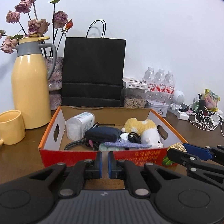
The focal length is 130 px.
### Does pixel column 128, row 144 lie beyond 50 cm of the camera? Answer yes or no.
no

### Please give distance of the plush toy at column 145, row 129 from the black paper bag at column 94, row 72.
Somewhere around 31.2 cm.

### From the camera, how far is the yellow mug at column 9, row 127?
Depth: 27.0 cm.

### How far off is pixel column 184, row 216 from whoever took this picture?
Roughly 3.4 cm.

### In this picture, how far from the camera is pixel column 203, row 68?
Roughly 67.2 cm from the viewpoint.

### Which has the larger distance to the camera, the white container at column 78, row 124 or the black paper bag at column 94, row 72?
the black paper bag

